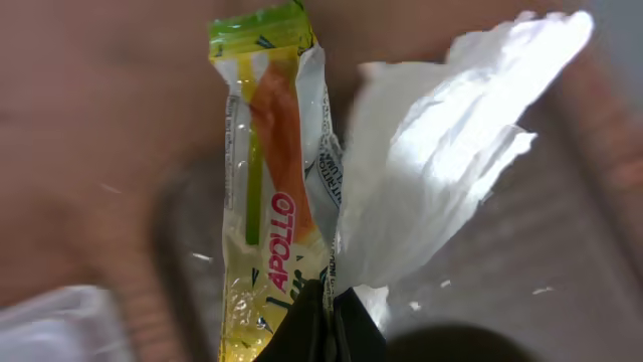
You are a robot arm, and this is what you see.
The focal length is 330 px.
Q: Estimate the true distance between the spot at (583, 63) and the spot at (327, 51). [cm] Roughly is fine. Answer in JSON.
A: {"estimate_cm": 19}
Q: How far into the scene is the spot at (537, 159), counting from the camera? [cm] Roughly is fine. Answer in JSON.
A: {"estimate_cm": 23}
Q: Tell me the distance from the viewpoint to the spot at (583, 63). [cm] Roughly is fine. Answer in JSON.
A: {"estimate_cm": 24}
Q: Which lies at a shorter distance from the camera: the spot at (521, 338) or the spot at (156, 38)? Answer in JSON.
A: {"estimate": "spot at (521, 338)"}
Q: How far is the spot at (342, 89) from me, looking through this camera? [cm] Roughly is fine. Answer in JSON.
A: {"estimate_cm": 24}
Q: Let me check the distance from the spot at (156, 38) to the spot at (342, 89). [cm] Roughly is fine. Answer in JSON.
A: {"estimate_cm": 15}
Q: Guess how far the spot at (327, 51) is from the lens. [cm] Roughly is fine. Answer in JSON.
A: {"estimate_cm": 24}
